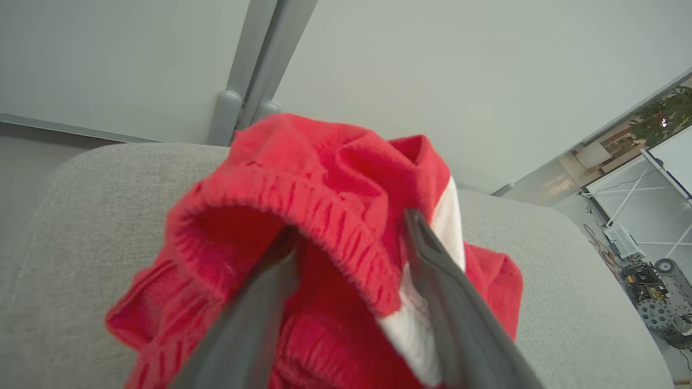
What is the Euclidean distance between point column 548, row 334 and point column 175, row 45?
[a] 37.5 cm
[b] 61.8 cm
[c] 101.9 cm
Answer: b
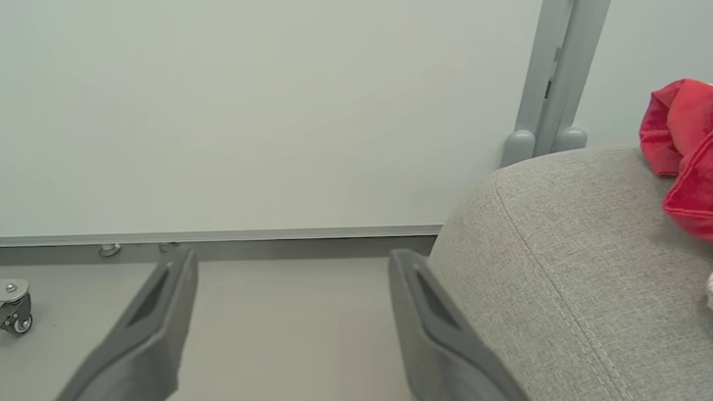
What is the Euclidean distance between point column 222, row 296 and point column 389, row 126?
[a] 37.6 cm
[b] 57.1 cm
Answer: a
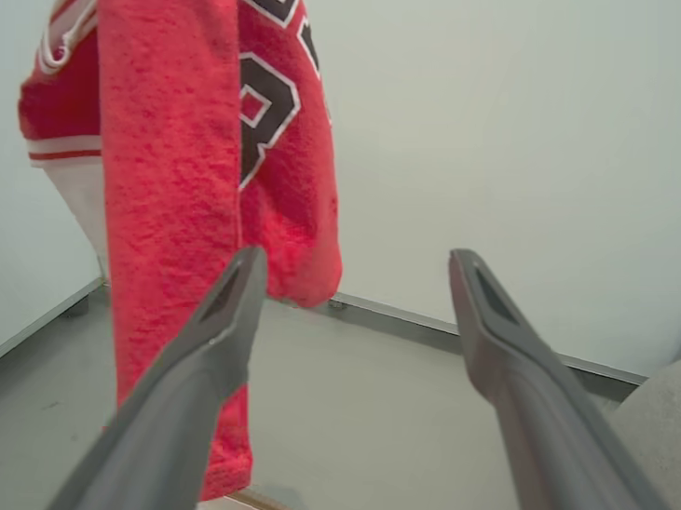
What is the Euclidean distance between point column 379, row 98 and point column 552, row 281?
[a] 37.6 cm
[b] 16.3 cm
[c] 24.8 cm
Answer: a
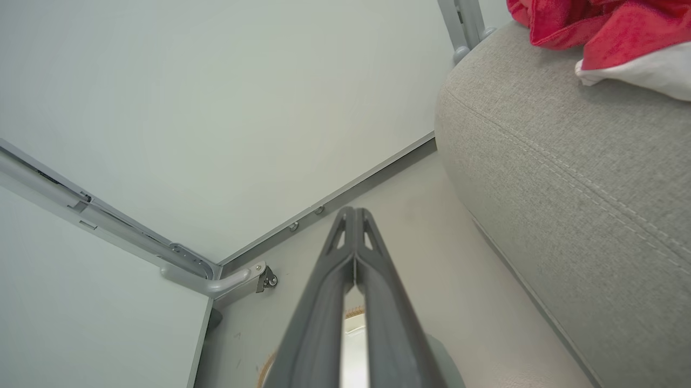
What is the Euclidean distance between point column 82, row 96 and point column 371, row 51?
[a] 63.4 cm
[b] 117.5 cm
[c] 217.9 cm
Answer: a
